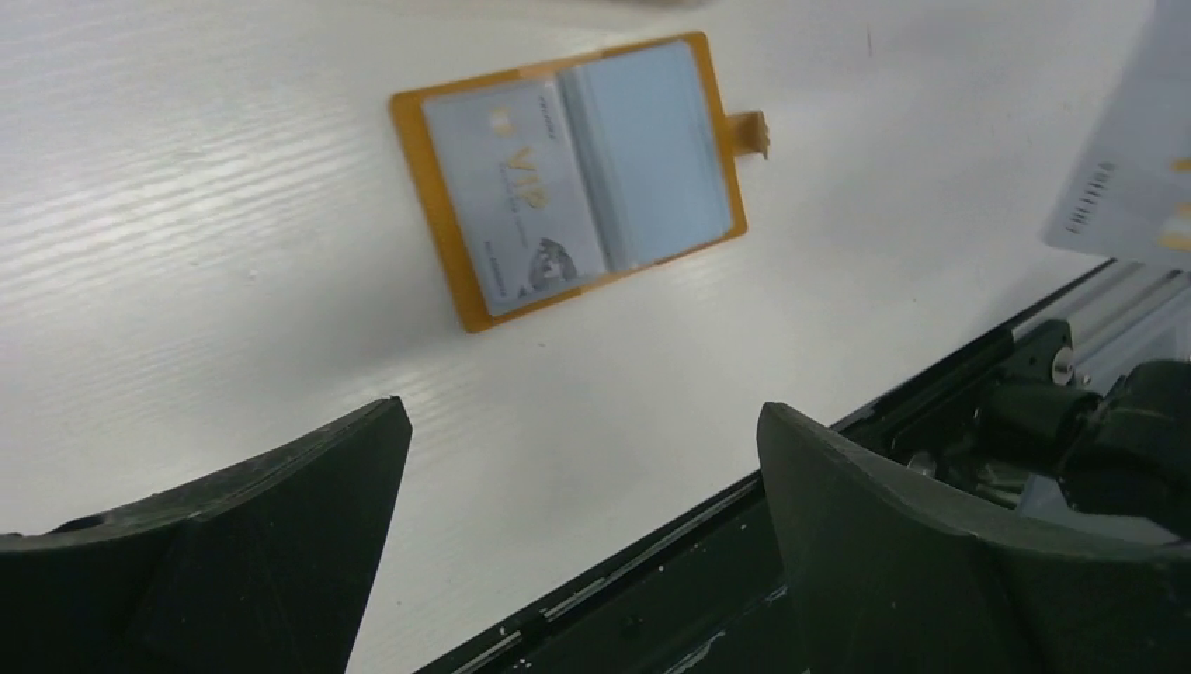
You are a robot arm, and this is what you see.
- the card holder located at column 568, row 153 physical width: 10.0 centimeters
- the silver VIP card located at column 497, row 127 width, estimated: 5.9 centimeters
- the silver VIP card located at column 497, row 127 estimated length: 9.2 centimeters
